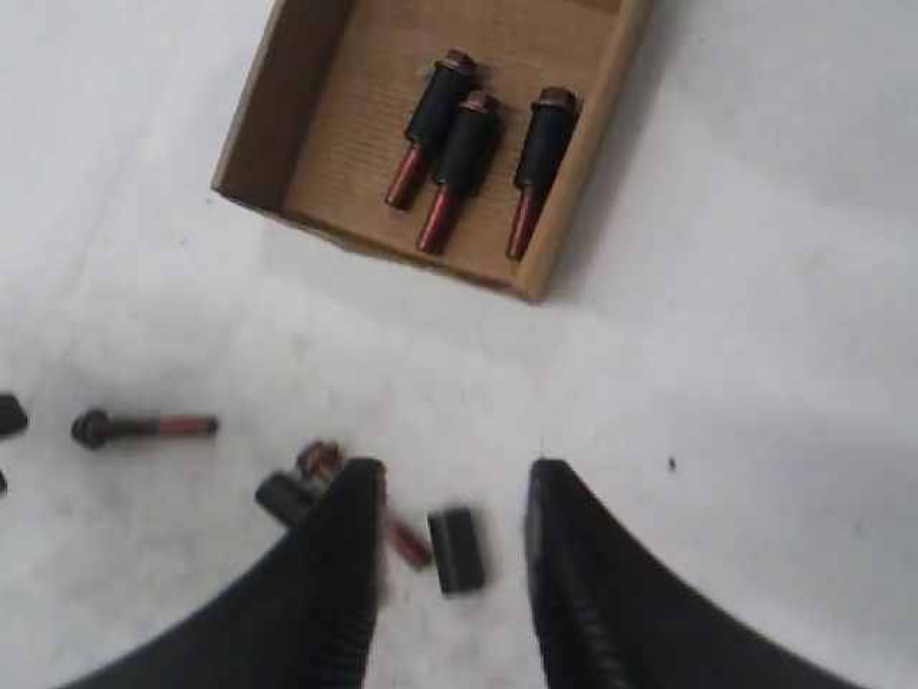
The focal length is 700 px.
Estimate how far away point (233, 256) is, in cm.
36.2
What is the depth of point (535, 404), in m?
0.298
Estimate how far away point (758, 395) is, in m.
0.270
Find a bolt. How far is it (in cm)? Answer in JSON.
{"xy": [93, 429], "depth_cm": 35.4}
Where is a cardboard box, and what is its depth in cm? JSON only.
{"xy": [313, 150], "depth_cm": 35.4}
